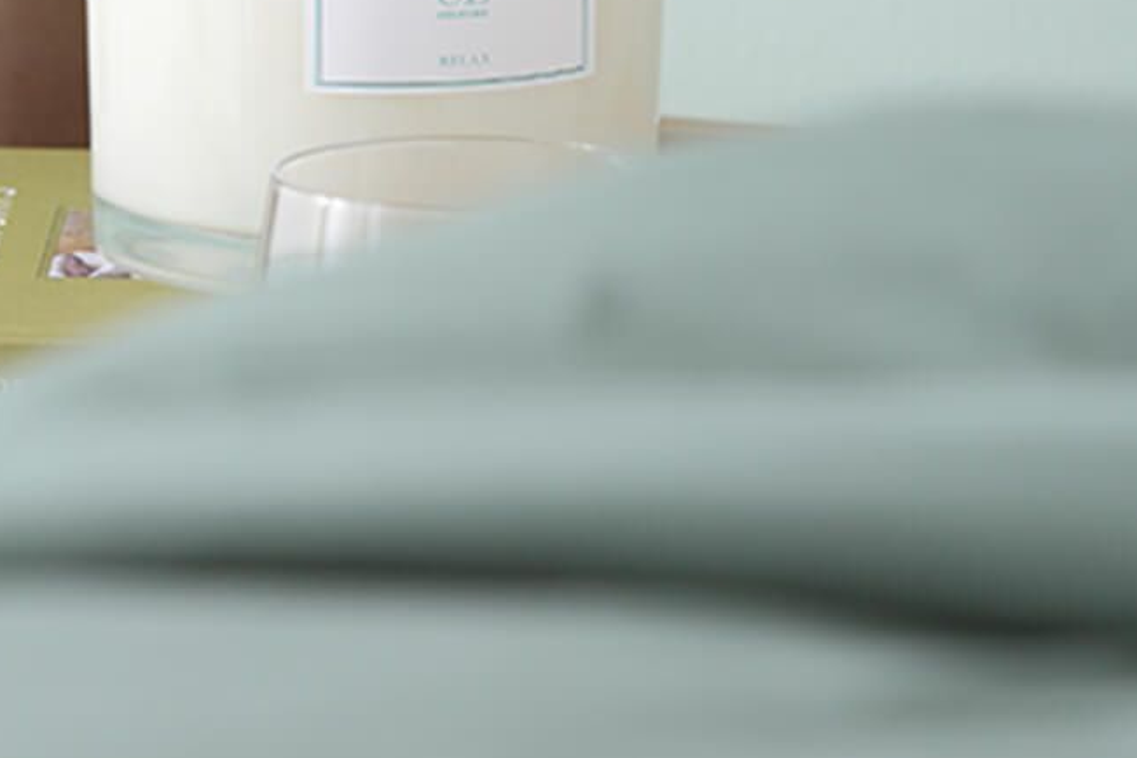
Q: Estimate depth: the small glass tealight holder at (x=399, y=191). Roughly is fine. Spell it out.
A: Eighty centimetres.
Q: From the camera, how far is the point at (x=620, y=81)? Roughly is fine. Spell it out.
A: Eighty-eight centimetres.
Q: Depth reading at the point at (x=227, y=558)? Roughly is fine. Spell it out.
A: Forty-three centimetres.
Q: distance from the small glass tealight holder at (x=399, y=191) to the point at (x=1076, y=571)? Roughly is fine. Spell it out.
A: Thirty-seven centimetres.
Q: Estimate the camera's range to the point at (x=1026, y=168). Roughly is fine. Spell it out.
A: Forty-seven centimetres.
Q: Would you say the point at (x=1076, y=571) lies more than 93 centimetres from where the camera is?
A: Nope.
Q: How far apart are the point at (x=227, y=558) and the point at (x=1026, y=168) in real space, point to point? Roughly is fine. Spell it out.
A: Ten centimetres.
